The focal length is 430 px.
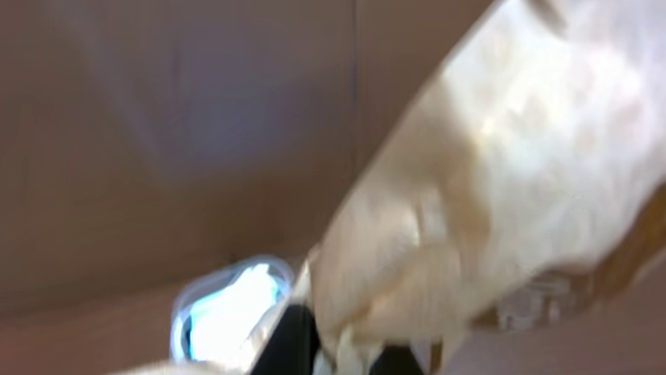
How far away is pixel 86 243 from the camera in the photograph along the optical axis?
36.4 cm

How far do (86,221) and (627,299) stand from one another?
45.6 centimetres

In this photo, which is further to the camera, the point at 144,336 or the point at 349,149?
the point at 144,336

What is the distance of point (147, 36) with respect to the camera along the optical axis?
22.6cm

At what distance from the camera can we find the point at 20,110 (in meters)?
0.247

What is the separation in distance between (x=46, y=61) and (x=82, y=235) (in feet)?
0.577

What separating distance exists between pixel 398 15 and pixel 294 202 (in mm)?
186

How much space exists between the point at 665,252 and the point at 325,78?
0.358 meters

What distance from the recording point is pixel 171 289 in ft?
1.289

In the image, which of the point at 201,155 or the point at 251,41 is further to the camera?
the point at 201,155

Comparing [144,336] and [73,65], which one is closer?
[73,65]

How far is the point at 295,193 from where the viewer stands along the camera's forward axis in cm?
36.4

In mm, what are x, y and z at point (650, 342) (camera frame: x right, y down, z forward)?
(259, 126, 349)

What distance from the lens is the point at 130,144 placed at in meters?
0.285

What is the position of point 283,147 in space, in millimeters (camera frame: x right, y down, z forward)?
(-36, -30, 316)

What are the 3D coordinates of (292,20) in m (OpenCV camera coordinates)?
(-0.022, -0.093, 0.235)

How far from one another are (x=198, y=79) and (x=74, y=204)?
152 millimetres

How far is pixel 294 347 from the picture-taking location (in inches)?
2.86

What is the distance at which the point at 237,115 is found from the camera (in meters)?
0.282

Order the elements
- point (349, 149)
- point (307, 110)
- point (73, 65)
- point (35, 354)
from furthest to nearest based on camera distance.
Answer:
point (35, 354), point (349, 149), point (307, 110), point (73, 65)

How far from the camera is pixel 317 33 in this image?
245 mm

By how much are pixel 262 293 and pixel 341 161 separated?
117 mm

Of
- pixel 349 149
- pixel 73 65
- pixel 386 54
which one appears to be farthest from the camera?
pixel 349 149
